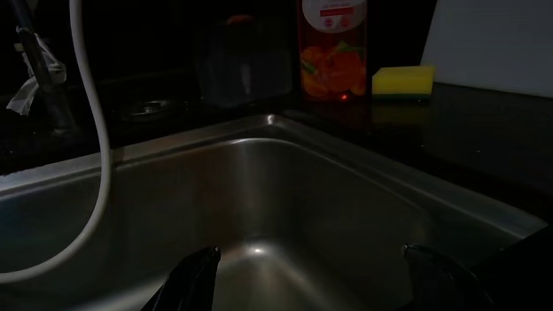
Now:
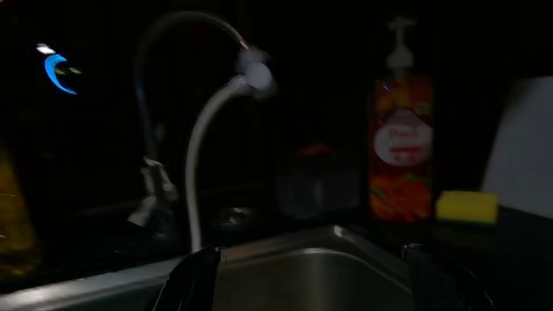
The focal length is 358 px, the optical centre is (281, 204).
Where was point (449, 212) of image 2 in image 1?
[385, 87]
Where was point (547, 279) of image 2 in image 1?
[480, 137]
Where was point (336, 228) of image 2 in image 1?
[269, 116]
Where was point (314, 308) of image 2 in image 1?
[248, 203]
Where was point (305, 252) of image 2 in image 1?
[234, 142]
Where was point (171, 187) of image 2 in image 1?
[58, 65]
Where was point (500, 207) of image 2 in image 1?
[437, 83]
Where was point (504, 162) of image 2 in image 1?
[443, 33]
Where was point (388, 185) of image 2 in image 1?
[320, 58]
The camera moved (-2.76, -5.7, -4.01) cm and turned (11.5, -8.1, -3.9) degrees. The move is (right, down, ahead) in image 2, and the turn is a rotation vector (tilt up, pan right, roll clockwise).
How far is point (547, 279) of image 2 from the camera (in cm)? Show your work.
In image 1: (480, 137)
Lens distortion: small
With the camera's turn undone = (480, 137) rotated by (-11.5, 8.1, 3.9) degrees = (551, 223)
Disparity in y = 223 − 279 = -56 px
Pixels from centre = 223 − 204 = 19 px
Depth = (focal length × move down − pixels from centre × move ahead) / disparity = (358 × (-5.7) − 19 × (-4.01)) / (-56) = (-2040.6 − (-76.19)) / (-56) = -1964.41 / (-56) = 35.1 cm
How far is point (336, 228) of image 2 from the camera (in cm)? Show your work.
In image 1: (269, 116)
Lens distortion: small
With the camera's turn undone = (269, 116) rotated by (-11.5, 8.1, 3.9) degrees = (323, 190)
Disparity in y = 190 − 228 = -38 px
Pixels from centre = 190 − 204 = -14 px
Depth = (focal length × move down − pixels from centre × move ahead) / disparity = (358 × (-5.7) − (-14) × (-4.01)) / (-38) = (-2040.6 − 56.14) / (-38) = -2096.74 / (-38) = 55.2 cm
